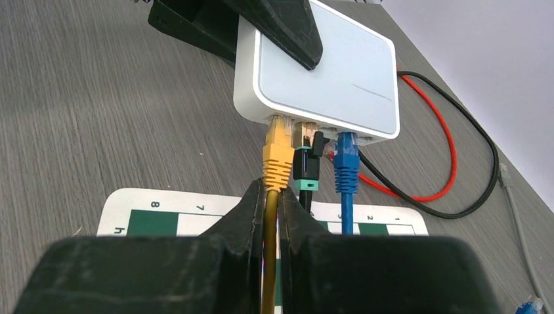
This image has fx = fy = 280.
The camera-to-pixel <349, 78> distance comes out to 6.3 inches.
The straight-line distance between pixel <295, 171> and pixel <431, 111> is 16.2 inches.
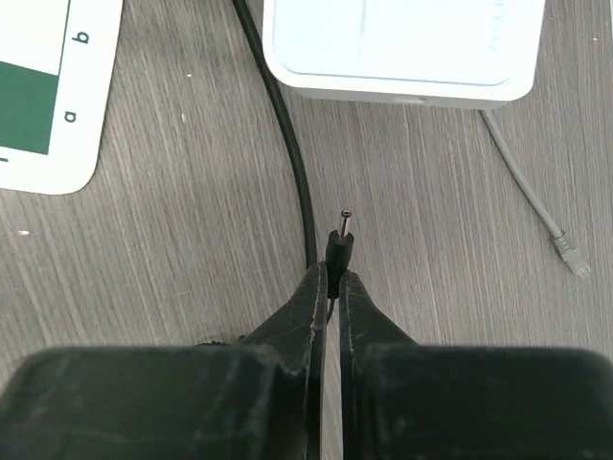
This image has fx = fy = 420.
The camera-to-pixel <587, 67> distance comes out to 11.9 inches.
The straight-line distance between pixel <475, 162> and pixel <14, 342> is 11.1 inches.
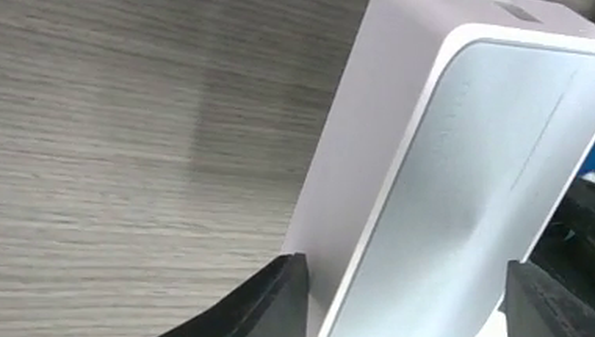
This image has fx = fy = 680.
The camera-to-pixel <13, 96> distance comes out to 7.1 inches.
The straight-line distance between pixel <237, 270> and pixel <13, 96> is 3.4 inches.
